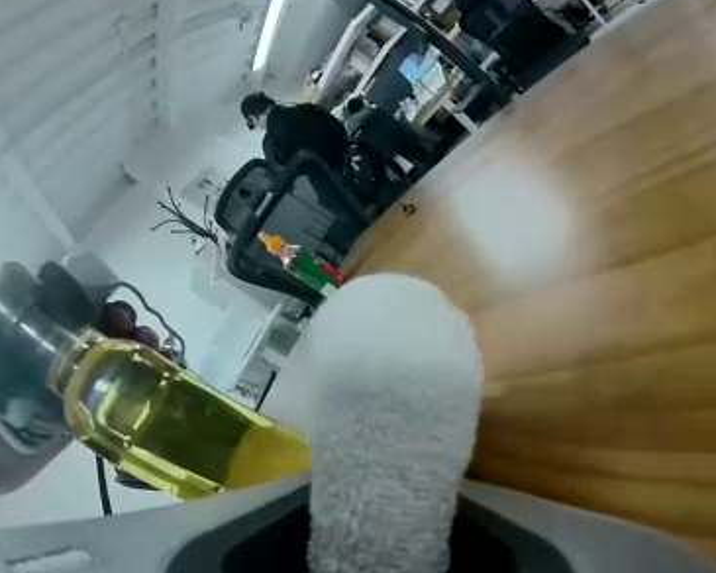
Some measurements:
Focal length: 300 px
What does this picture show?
A tilted wrist-camera view shows a fuzzy white object in front of the gripper, a bottle of yellow liquid beside a wooden surface, and a person in dark clothes in an office behind.

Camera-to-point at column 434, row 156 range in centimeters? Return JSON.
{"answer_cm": 222.8}

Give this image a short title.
Gripper view of an office tabletop

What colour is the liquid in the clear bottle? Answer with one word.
Yellow

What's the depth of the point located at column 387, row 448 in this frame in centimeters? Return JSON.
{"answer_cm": 7.7}

